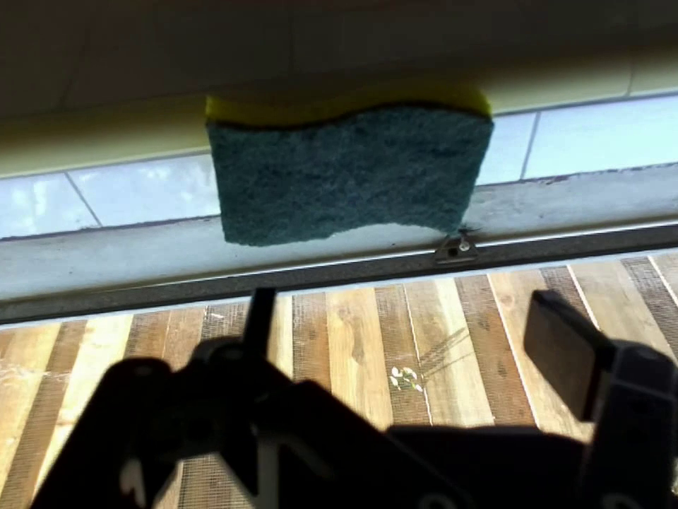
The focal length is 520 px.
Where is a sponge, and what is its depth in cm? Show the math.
Position in the image: (351, 161)
Edges: (216, 171), (484, 154)
Size in the image = sqrt((484 - 216)**2 + (171 - 154)**2) = 269 px
Physical size ~ 11.5 cm
Depth = focal length * physical size / size in the image = 520 * 11.5 / 269 = 22.2 cm
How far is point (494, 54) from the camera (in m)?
0.220
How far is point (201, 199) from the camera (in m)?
0.261
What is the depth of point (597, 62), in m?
0.215
